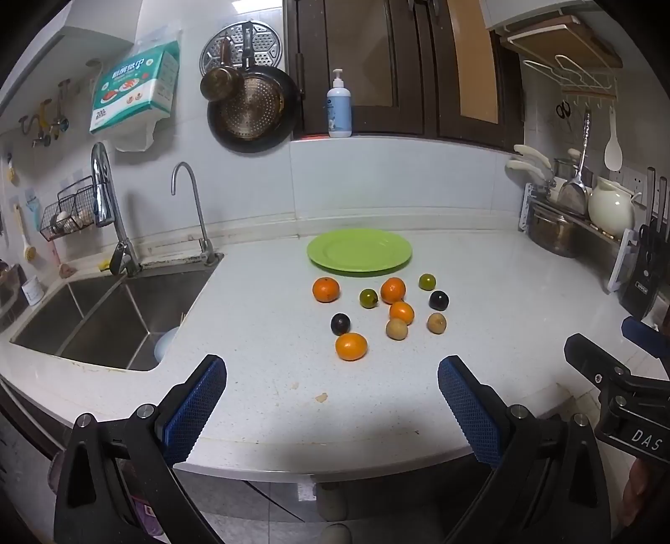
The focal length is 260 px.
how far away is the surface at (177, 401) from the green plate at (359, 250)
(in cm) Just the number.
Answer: 50.9
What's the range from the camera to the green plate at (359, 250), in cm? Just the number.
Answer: 55.3
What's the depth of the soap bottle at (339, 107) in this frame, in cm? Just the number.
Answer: 51.5
